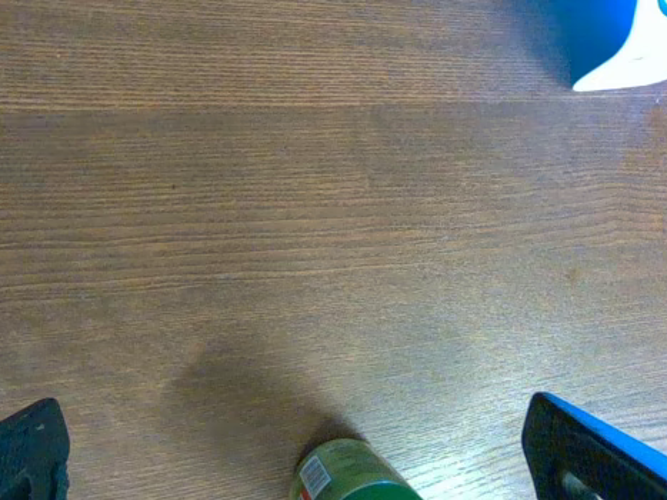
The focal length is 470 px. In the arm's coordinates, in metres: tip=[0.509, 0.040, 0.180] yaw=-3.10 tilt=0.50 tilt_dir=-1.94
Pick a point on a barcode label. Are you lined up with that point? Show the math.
Barcode label: pixel (314, 476)
Spot straight below the gripper: (228, 314)
Error right in the image ≈ 0.047 m
Error up in the image ≈ -0.090 m
Image right, in the arm's axes = (cos(yaw), sin(yaw)) = (cos(-3.10), sin(-3.10)) = (-0.999, -0.042)
Image up, in the arm's axes = (-sin(yaw), cos(yaw)) = (0.042, -0.999)
Move = error right × image right + error up × image up = 0.047 × (-0.999, -0.042) + (-0.090) × (0.042, -0.999) = (-0.051, 0.088) m
Target = tip + move = (0.509, 0.040) + (-0.051, 0.088) = (0.458, 0.128) m
Length of the move = √((-0.051)² + 0.088²) = 0.102 m
Lined up (within 0.02 m)? 0.102 ≥ 0.02, so no
